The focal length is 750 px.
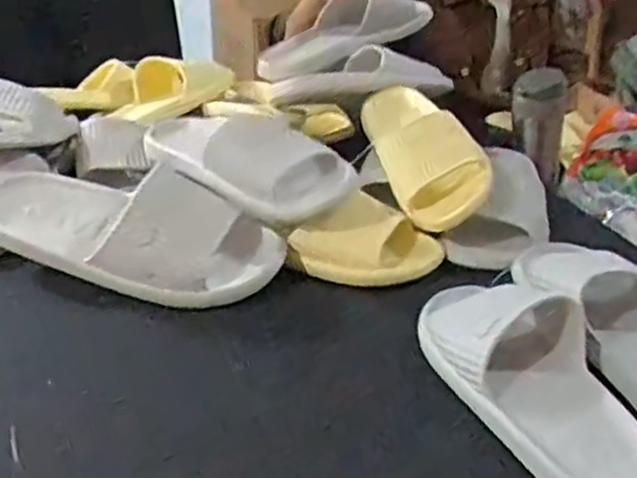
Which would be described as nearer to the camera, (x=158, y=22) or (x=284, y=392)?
(x=284, y=392)

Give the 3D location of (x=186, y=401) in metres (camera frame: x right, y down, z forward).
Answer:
(-0.129, 0.158, 0.740)

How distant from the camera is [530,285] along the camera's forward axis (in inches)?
26.65

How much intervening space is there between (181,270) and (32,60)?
853 mm

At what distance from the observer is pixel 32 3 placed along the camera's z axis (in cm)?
134.2

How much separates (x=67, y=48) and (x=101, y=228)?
2.521 ft

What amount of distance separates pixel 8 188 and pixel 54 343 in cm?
15.9

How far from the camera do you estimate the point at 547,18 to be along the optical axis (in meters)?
1.446

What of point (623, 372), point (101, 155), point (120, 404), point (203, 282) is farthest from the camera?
point (101, 155)

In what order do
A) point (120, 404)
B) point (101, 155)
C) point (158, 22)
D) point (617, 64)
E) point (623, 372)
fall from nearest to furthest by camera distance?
point (623, 372) → point (120, 404) → point (101, 155) → point (158, 22) → point (617, 64)

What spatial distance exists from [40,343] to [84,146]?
0.246 meters

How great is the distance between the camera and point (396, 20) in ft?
3.487

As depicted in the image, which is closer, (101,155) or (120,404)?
(120,404)

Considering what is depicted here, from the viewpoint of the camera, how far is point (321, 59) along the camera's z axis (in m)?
1.045

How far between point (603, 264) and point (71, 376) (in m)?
0.524

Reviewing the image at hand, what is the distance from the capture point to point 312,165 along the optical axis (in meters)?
0.769

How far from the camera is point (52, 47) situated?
136.2cm

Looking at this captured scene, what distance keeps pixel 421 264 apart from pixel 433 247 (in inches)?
1.09

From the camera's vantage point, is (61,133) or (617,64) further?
(617,64)

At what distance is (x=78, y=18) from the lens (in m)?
1.351

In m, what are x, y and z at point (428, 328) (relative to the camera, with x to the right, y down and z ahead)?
(0.094, 0.076, 0.635)

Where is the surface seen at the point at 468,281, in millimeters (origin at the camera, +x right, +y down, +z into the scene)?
(149, 42, 735)

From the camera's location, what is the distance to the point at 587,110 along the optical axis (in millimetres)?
1357
